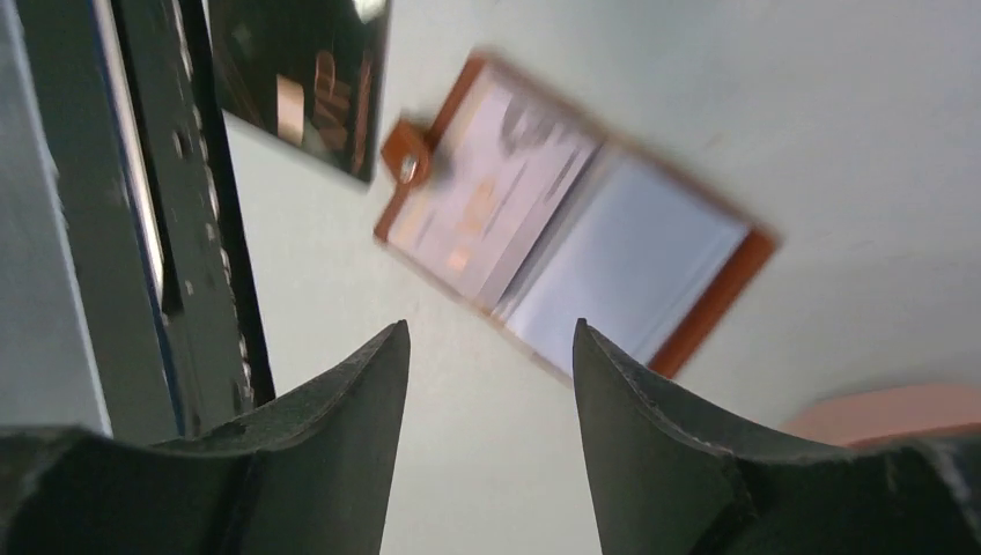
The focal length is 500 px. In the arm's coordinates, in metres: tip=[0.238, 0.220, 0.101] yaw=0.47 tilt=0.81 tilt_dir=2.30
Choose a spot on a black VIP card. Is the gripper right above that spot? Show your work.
Black VIP card: at (297, 46)
Where the gripper would land: (538, 294)
Gap right in the image ≈ -0.130 m
Gap up in the image ≈ 0.124 m
Image right, in the arm's axes = (cos(yaw), sin(yaw)) = (cos(0.47), sin(0.47)) = (0.892, 0.453)
Image up, in the arm's axes = (-sin(yaw), cos(yaw)) = (-0.453, 0.892)
Move = gap right × image right + gap up × image up = -0.130 × (0.892, 0.453) + 0.124 × (-0.453, 0.892) = (-0.172, 0.052) m
Target = tip + move = (0.238, 0.220) + (-0.172, 0.052) = (0.066, 0.272) m
Length of the move = √((-0.172)² + 0.052²) = 0.180 m
Lined up (within 0.02 m)? 0.180 ≥ 0.02, so no
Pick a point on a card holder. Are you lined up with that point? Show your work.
Card holder: at (560, 230)
Where the gripper would land: (538, 294)
Gap right in the image ≈ 0.010 m
Gap up in the image ≈ 0.029 m
Image right, in the arm's axes = (cos(yaw), sin(yaw)) = (cos(0.47), sin(0.47)) = (0.892, 0.453)
Image up, in the arm's axes = (-sin(yaw), cos(yaw)) = (-0.453, 0.892)
Move = gap right × image right + gap up × image up = 0.010 × (0.892, 0.453) + 0.029 × (-0.453, 0.892) = (-0.004, 0.030) m
Target = tip + move = (0.238, 0.220) + (-0.004, 0.030) = (0.234, 0.250) m
Length of the move = √((-0.004)² + 0.030²) = 0.030 m
Lined up (within 0.02 m)? 0.030 ≥ 0.02, so no
